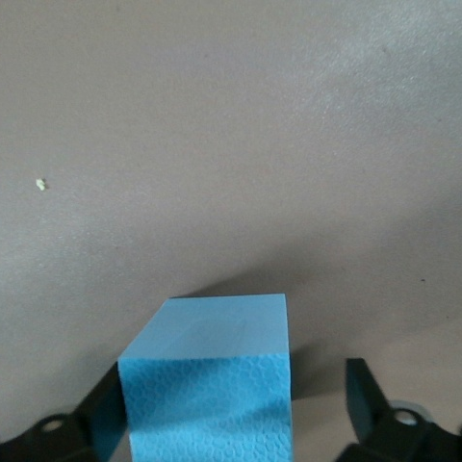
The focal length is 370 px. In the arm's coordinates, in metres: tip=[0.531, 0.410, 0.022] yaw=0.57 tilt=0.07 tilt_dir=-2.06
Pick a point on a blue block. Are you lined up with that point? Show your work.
Blue block: pixel (208, 384)
Going straight down, the gripper lands at: (241, 368)
Gap right in the picture ≈ -0.006 m
Gap up in the picture ≈ 0.017 m, after correcting for the viewing angle (in raw pixels, the point is below the landing spot)
Picture right, in the arm's axes = (cos(yaw), sin(yaw)) = (cos(0.57), sin(0.57)) = (0.842, 0.540)
Picture up, in the arm's axes = (-sin(yaw), cos(yaw)) = (-0.540, 0.842)
Move = gap right × picture right + gap up × picture up = -0.006 × (0.842, 0.540) + 0.017 × (-0.540, 0.842) = (-0.014, 0.011) m
Target = tip + move = (0.531, 0.410) + (-0.014, 0.011) = (0.517, 0.421) m
Length of the move = √((-0.014)² + 0.011²) = 0.018 m
Lined up (within 0.02 m)? 0.018 < 0.02, so yes
